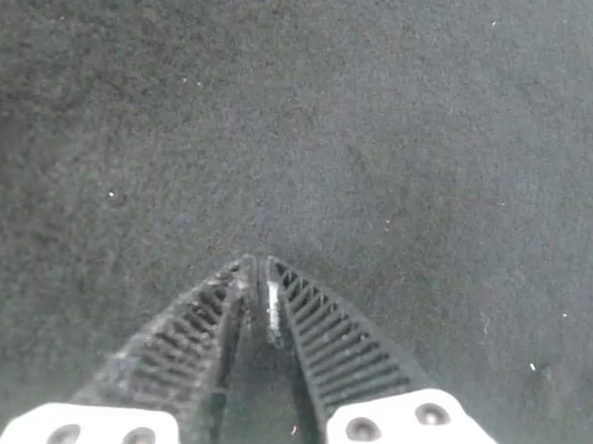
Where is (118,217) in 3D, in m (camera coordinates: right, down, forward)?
(-0.058, -0.001, 0.146)

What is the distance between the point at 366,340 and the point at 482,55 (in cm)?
16.6

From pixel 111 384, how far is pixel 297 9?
152mm

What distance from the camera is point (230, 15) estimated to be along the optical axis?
0.553 feet

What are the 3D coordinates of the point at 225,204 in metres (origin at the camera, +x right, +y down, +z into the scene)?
(-0.025, -0.006, 0.158)

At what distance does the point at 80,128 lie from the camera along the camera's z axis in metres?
0.146

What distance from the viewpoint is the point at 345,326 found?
0.104 metres

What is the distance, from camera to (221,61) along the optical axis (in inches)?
6.49

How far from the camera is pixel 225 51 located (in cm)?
16.6

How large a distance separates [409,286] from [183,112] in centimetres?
10.8

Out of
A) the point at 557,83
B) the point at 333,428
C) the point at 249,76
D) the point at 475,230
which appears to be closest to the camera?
the point at 333,428

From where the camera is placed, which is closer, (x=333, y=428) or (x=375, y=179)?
(x=333, y=428)

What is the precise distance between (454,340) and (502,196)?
0.222 feet

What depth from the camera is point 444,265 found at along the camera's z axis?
0.186 meters

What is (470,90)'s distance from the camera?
0.665 feet

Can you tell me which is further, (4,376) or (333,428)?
(4,376)

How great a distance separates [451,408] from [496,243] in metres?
0.132

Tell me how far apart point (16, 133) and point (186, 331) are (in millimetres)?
90

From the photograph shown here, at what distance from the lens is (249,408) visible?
15.2 centimetres

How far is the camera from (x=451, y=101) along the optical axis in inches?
7.81

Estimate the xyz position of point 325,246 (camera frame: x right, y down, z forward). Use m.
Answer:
(0.011, 0.009, 0.169)

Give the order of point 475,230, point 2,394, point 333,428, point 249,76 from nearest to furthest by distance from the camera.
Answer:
point 333,428 < point 2,394 < point 249,76 < point 475,230

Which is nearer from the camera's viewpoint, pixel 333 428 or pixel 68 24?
pixel 333 428
